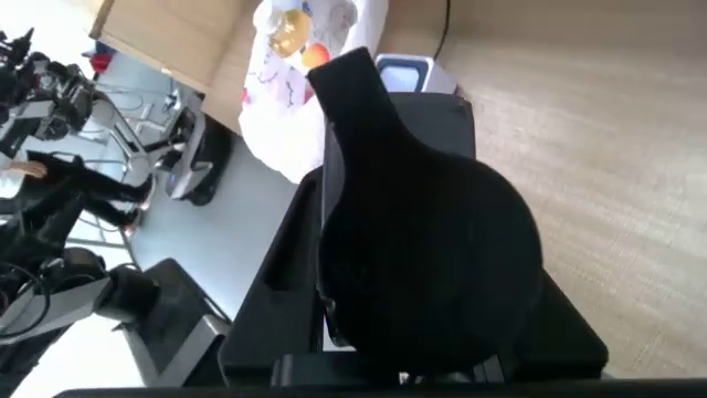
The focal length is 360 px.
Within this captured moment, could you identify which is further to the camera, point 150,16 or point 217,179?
point 217,179

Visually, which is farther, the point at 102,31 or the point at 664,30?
the point at 102,31

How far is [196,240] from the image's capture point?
2205 mm

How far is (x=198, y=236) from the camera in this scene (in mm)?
2210

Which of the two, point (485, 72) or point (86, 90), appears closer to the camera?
point (485, 72)

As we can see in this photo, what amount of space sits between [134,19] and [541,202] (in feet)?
2.925

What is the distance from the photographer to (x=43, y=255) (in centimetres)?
48.2

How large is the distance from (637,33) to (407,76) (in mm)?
231

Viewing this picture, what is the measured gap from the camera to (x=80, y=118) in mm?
1493

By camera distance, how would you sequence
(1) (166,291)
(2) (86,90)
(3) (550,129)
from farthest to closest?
(2) (86,90)
(1) (166,291)
(3) (550,129)

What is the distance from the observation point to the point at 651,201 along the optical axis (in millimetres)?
316

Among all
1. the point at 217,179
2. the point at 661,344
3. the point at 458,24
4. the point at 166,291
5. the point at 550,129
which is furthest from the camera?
the point at 217,179

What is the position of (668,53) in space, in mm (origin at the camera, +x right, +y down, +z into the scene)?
(290, -133, 335)

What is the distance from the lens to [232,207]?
6.781 ft

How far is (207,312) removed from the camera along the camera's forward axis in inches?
22.25

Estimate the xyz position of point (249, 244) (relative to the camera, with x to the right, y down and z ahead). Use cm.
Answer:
(-54.2, 24.5, 187.4)

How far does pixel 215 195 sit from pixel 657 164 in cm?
220.3

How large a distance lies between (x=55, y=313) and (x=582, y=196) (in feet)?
2.180

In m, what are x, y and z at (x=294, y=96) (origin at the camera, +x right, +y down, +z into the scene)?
(-0.102, -0.171, 0.618)

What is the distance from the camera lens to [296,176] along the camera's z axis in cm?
55.2

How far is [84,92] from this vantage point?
1.619 meters

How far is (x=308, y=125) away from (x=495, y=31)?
26.8 centimetres

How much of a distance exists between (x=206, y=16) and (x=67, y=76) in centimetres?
125.9
